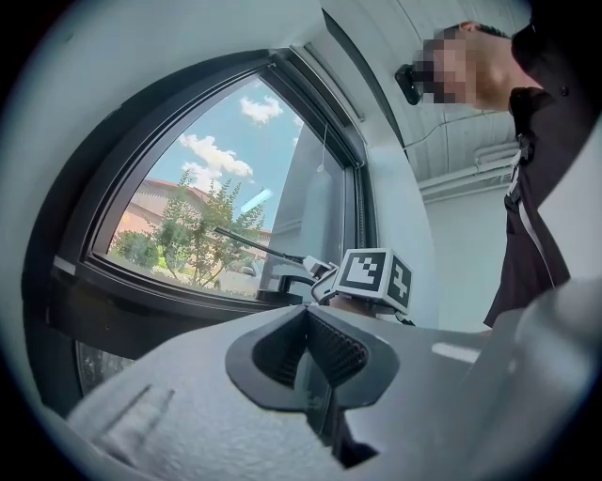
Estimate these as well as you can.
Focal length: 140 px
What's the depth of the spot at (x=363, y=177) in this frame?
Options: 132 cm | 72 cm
72 cm

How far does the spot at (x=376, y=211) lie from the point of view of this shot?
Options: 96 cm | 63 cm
63 cm

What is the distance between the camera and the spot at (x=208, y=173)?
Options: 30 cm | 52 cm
30 cm

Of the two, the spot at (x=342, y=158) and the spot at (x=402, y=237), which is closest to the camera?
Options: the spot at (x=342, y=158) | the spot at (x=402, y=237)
the spot at (x=402, y=237)

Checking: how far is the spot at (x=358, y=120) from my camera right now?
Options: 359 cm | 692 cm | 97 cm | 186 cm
97 cm

